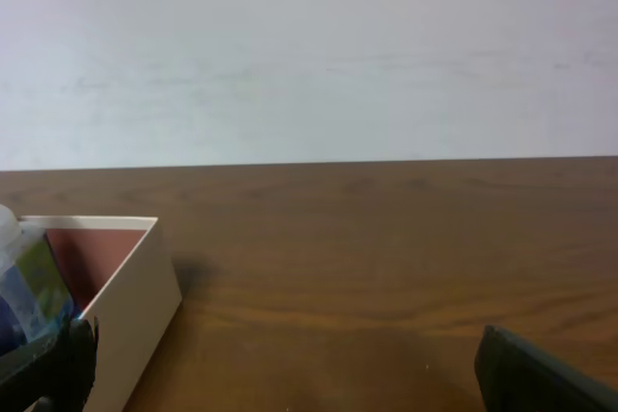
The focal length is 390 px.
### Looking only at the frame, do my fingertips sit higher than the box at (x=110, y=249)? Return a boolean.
false

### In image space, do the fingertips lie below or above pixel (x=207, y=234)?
below

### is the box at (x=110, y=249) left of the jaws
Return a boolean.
true

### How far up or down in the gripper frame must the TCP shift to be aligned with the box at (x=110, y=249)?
down 9.9 cm

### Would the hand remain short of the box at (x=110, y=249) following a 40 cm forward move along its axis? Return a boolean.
false

